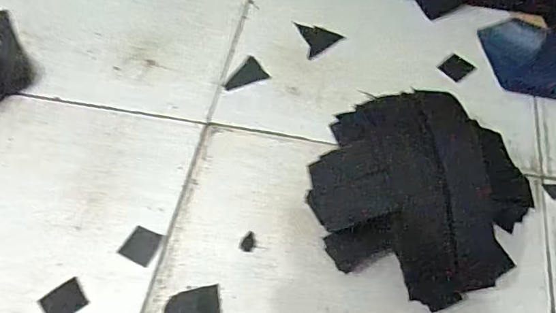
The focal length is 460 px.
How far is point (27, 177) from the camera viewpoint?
1.761 feet

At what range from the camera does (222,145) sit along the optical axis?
1.829 ft

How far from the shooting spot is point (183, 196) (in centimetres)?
52.2

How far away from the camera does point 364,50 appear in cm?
61.5

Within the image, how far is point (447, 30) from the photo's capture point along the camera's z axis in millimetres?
631

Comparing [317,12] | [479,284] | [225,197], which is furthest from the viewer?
[317,12]

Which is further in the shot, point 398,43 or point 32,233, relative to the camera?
point 398,43

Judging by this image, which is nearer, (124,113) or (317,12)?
(124,113)

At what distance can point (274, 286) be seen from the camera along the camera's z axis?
468 mm

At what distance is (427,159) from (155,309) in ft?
1.045

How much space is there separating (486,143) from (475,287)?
5.82 inches

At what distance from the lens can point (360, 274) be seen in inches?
18.32

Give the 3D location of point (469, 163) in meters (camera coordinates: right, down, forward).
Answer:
(0.199, 0.007, 0.480)

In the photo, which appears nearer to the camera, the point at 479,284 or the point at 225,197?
the point at 479,284

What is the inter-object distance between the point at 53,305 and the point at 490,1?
65.5cm

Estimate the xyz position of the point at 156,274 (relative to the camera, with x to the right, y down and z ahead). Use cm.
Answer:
(-12.6, 12.2, 47.8)

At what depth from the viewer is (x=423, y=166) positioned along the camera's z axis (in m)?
0.489

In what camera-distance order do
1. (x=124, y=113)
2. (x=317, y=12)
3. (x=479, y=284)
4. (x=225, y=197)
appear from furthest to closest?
(x=317, y=12) > (x=124, y=113) > (x=225, y=197) > (x=479, y=284)

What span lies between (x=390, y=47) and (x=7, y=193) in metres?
0.504

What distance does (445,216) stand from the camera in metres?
0.471

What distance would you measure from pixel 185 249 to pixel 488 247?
0.311m

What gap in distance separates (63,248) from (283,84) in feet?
1.052

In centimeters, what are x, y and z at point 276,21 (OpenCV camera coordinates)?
(-0.2, -19.0, 64.7)
